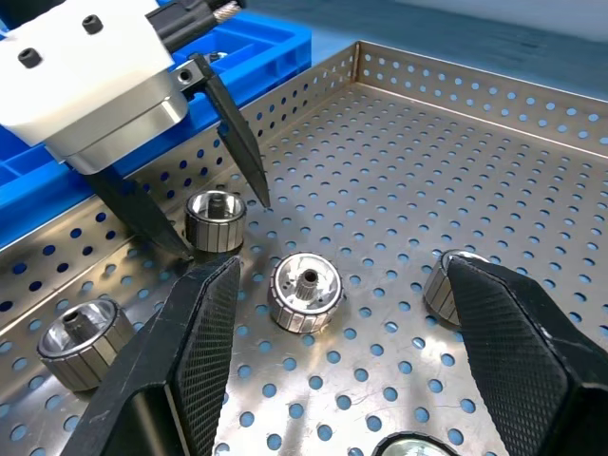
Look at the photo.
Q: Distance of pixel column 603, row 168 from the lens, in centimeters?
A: Close to 27.7cm.
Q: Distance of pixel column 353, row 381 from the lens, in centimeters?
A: 17.2cm.
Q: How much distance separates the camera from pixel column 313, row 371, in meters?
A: Roughly 0.175m from the viewpoint.
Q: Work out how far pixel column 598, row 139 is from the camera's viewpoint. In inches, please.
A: About 11.2in from the camera.
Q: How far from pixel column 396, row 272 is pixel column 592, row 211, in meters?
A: Just about 0.147m.
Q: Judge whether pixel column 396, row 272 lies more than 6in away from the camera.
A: yes
